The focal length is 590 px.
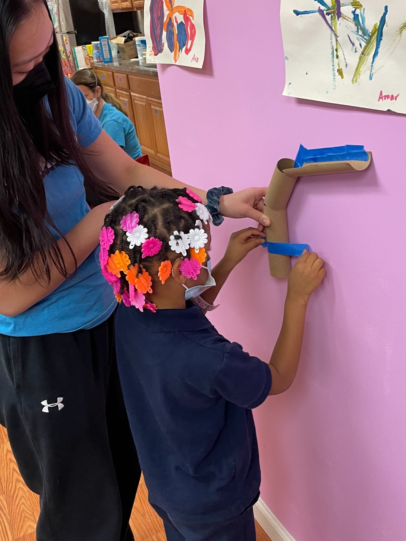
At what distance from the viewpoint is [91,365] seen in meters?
1.10

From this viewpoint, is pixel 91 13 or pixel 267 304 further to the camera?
pixel 91 13

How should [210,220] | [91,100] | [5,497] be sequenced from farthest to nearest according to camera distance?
[91,100] → [5,497] → [210,220]

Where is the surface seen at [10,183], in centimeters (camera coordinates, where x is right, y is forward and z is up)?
(-28, 86, 13)

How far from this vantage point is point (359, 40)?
2.54 feet

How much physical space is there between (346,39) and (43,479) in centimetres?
93

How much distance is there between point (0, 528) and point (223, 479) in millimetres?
1027

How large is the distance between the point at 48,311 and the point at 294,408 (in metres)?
0.56

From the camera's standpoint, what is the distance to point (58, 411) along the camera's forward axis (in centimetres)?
108

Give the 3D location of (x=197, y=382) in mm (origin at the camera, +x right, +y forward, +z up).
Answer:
(-8, 956, -178)

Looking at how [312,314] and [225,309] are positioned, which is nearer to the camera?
[312,314]

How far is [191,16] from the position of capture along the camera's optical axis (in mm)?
1154

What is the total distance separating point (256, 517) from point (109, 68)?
13.2 ft

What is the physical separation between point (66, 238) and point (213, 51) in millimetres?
474

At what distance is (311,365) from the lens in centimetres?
114

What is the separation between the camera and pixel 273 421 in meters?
1.37

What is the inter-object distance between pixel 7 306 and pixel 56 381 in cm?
19

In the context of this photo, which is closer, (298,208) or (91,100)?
(298,208)

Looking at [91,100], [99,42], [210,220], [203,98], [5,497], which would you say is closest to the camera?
[210,220]

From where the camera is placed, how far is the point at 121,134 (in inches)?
102

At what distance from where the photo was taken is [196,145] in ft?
4.41

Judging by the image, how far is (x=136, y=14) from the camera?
5922mm

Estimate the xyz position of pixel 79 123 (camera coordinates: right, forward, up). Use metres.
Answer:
(-0.24, 1.13, 0.28)
